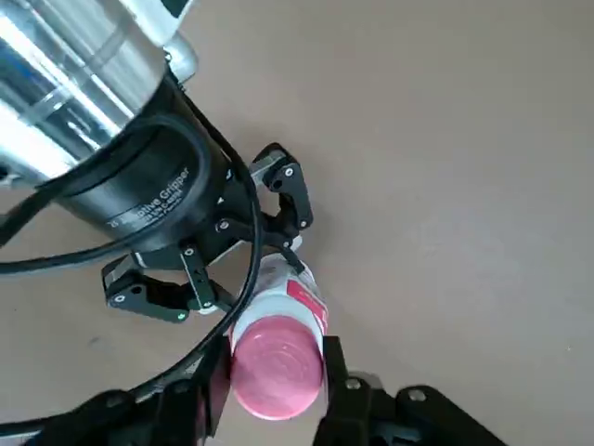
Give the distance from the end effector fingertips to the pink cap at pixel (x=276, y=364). 0.9cm
